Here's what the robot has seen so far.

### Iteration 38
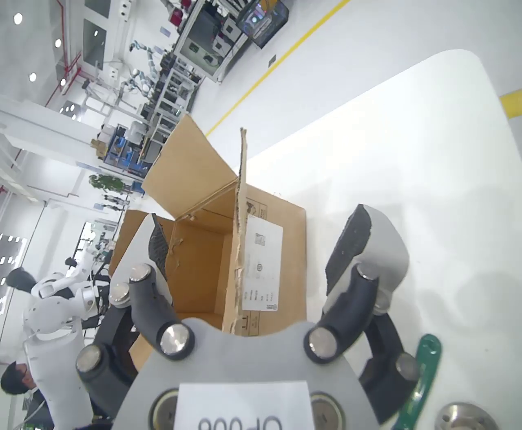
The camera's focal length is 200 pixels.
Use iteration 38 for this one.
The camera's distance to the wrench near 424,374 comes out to 0.184 m.
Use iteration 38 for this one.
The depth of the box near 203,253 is 0.531 m.

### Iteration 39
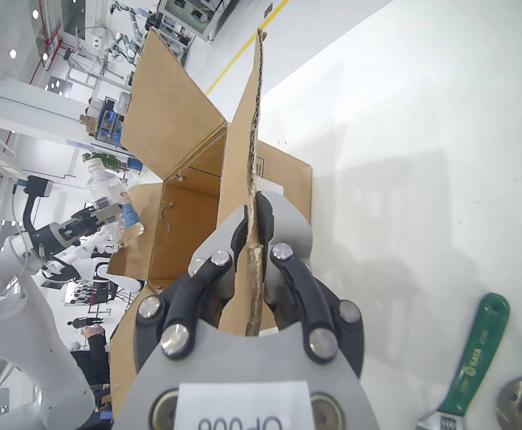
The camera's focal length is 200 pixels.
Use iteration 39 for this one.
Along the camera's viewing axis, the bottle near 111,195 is 0.384 m out.
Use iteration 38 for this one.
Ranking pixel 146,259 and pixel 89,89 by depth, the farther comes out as pixel 89,89.
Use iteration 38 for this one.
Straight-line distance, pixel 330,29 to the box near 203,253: 1.918 m.
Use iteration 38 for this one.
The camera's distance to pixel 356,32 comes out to 1.206 m.
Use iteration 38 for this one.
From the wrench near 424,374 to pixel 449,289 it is 0.094 m.
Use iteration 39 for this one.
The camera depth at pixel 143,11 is 3.719 m.
